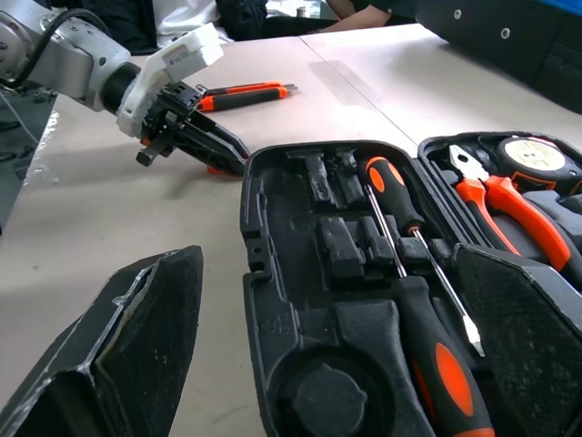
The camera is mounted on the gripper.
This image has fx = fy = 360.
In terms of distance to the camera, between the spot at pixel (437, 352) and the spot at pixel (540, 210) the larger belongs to the spot at pixel (540, 210).
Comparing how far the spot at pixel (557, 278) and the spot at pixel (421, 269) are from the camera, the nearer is the spot at pixel (557, 278).
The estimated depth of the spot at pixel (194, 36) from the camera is 27.0 centimeters.
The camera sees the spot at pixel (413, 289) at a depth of 19.8 centimeters.
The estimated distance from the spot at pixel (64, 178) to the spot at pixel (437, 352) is 33.8 centimeters.
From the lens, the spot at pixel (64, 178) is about 33.0 centimeters away.
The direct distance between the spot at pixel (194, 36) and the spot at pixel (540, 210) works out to 27.2 centimeters.
